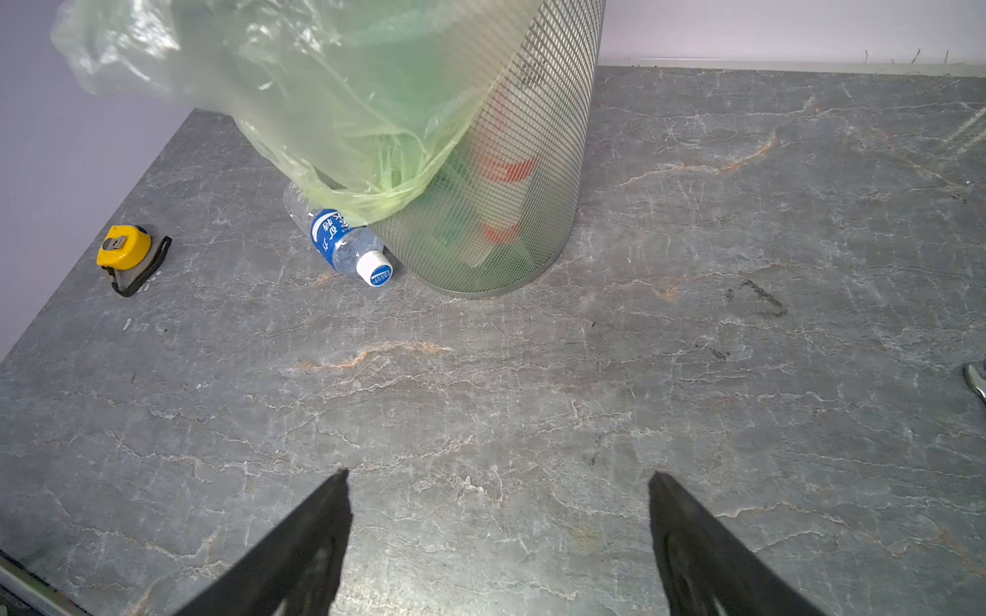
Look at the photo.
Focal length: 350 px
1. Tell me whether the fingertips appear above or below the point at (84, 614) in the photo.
Above
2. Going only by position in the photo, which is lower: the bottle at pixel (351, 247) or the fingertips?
The fingertips
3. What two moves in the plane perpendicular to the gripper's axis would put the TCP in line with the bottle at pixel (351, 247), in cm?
Left: 15.8 cm, then down: 2.7 cm
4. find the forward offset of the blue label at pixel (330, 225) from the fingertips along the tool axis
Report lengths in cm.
28.9 cm
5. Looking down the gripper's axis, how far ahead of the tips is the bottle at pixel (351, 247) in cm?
28.1 cm
